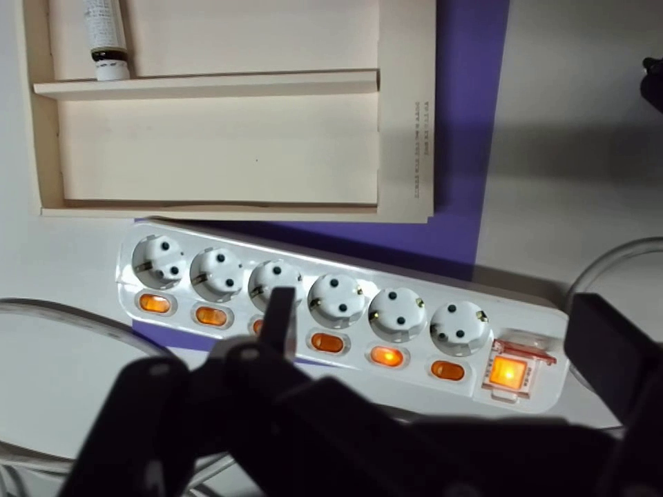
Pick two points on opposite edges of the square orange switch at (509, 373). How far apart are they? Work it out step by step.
True span: about 2.4 cm
Opposite edges: (491, 367), (525, 378)
Span in the image = sqrt((525 - 491)^2 + (378 - 367)^2) = 36 px
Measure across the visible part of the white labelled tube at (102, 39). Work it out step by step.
True span: about 2.4 cm
Opposite edges: (88, 42), (124, 37)
Span in the image = sqrt((124 - 88)^2 + (42 - 37)^2) = 36 px
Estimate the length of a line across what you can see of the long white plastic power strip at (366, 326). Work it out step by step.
True span: about 31.2 cm
Opposite edges: (116, 271), (568, 371)
Span in the image = sqrt((568 - 116)^2 + (371 - 271)^2) = 463 px
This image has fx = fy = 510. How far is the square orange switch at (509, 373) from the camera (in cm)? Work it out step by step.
Depth = focal length * true span / span in the image = 510 * 2.4 / 36 = 34.0 cm
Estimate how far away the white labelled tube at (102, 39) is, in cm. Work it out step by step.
Depth = focal length * true span / span in the image = 510 * 2.4 / 36 = 34.0 cm
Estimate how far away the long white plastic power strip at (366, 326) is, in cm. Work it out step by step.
Depth = focal length * true span / span in the image = 510 * 31.2 / 463 = 34.4 cm
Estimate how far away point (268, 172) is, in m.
0.369
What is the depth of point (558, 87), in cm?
34.4
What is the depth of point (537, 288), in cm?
36.7
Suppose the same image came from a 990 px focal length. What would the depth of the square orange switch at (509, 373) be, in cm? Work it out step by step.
Depth = focal length * true span / span in the image = 990 * 2.4 / 36 = 66.0 cm
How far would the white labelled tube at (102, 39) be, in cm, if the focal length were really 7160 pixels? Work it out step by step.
Depth = focal length * true span / span in the image = 7160 * 2.4 / 36 = 477.3 cm
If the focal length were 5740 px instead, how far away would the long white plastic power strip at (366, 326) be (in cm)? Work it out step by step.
Depth = focal length * true span / span in the image = 5740 * 31.2 / 463 = 386.8 cm
